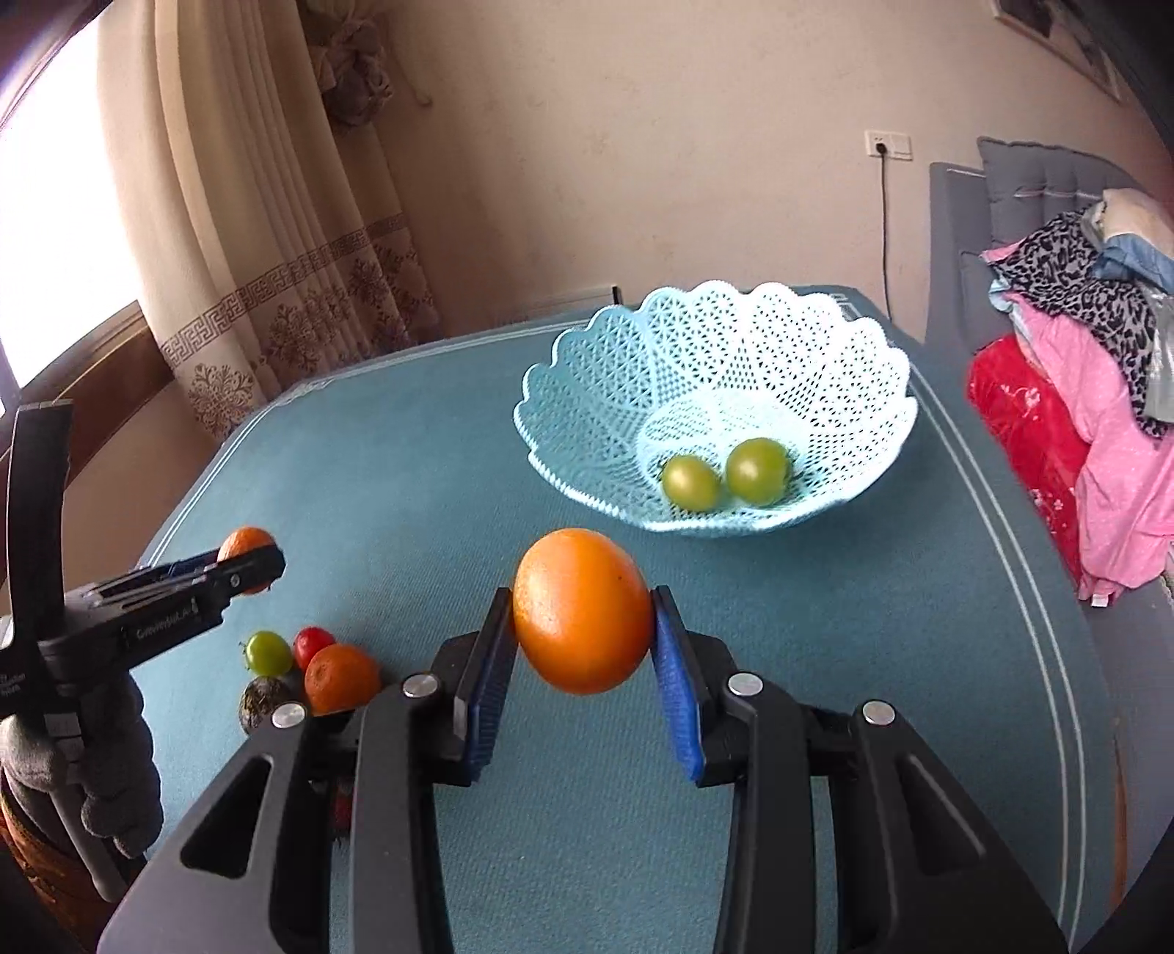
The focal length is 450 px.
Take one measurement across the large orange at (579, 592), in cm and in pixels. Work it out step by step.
Real size: about 4.2 cm
Edges: (568, 528), (597, 692)
Apparent size = sqrt((597 - 568)^2 + (692 - 528)^2) = 167 px
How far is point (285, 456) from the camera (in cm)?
39.8
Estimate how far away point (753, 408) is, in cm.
27.3
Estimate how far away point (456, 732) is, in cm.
6.8
